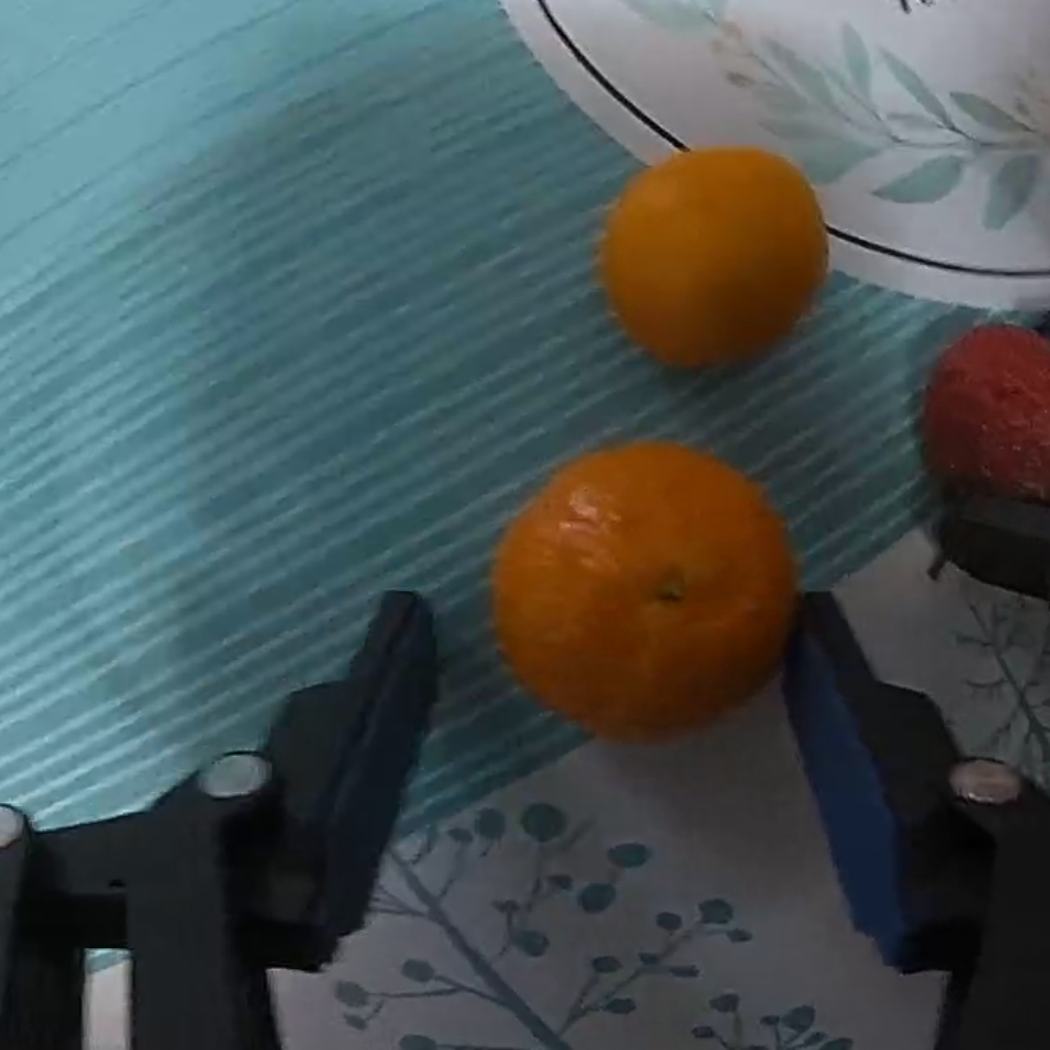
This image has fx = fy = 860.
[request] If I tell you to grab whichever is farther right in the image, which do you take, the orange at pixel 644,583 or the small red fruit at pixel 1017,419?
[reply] the small red fruit
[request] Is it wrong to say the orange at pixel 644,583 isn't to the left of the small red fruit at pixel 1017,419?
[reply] yes
